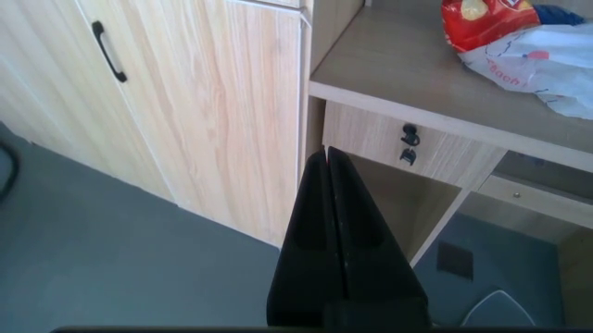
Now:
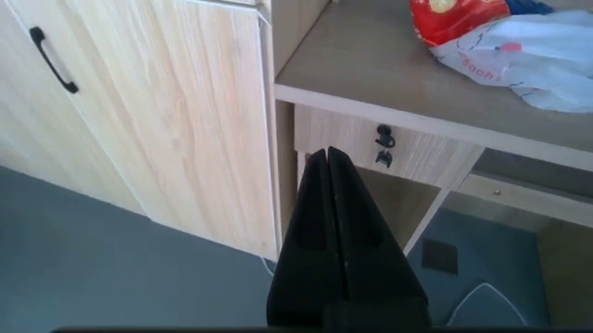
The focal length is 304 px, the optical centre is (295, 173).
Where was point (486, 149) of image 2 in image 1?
[509, 152]
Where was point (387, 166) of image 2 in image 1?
[411, 163]
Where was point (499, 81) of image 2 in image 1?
[525, 88]
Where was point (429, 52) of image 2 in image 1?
[457, 57]
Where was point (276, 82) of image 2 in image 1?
[311, 79]
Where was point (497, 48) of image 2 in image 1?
[524, 56]
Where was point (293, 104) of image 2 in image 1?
[324, 101]
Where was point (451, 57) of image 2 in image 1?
[479, 63]
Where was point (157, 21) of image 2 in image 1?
[208, 20]
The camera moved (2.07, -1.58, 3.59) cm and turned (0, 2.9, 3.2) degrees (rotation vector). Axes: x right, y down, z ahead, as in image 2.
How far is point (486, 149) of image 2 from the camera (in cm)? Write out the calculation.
Match in image 1: (509, 152)
Lens distortion: small
Without the rotation = (509, 152) rotated by (0, -2.9, -3.2) degrees = (485, 142)
Parallax in y = 142 - 149 = -7 px, too small to triangulate
Estimated depth ≈ 49.2 cm
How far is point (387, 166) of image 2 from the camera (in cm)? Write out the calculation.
Match in image 1: (411, 163)
Lens distortion: small
Without the rotation = (411, 163) rotated by (0, -2.9, -3.2) degrees = (393, 157)
Parallax in y = 157 - 166 = -9 px, too small to triangulate
Estimated depth ≈ 50.4 cm
